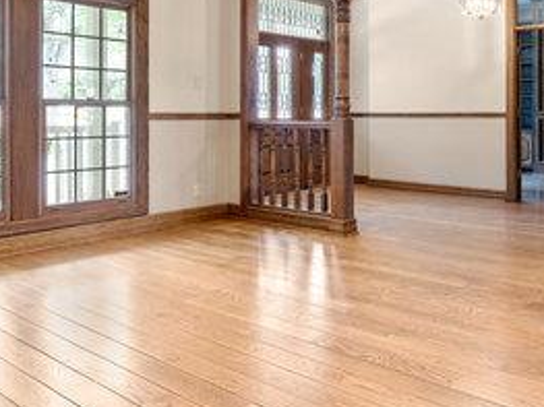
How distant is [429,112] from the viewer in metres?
6.90

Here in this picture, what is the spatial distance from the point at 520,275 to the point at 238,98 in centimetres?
331

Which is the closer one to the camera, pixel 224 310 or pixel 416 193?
pixel 224 310

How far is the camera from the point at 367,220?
541cm

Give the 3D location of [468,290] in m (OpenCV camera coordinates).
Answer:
(1.10, 0.48, 3.17)

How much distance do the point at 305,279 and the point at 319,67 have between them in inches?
192

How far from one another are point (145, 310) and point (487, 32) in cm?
495

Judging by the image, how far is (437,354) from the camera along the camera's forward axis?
2360mm

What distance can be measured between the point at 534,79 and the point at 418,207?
4266 mm

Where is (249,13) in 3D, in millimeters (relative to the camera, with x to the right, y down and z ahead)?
(-193, -1825, 5532)

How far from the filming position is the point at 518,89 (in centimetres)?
602

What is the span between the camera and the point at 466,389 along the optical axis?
2.05 metres

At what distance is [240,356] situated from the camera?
2488 mm

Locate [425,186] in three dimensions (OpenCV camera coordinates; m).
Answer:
(1.93, -0.21, 7.09)

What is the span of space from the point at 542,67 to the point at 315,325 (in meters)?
7.44

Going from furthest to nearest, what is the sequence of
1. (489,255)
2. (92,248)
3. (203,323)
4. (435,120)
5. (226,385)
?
(435,120), (92,248), (489,255), (203,323), (226,385)

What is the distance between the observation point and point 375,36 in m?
7.37

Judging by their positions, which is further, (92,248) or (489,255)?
(92,248)

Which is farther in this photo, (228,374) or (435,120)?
(435,120)

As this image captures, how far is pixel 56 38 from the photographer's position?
476 centimetres

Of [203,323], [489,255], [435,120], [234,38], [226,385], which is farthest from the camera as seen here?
[435,120]

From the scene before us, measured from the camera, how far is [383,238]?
458 centimetres

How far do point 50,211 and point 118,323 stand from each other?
210 centimetres
